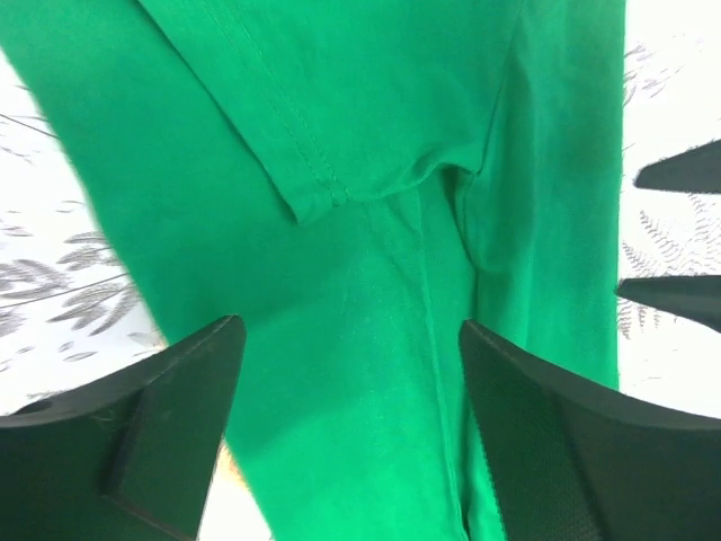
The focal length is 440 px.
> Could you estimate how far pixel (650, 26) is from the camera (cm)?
21.2 centimetres.
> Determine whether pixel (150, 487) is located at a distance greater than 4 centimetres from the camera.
Yes.
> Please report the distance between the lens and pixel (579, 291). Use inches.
9.6 inches.
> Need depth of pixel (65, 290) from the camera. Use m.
0.154 metres.
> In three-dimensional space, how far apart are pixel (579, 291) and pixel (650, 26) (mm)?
135 millimetres.
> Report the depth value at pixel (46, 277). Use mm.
151 millimetres.
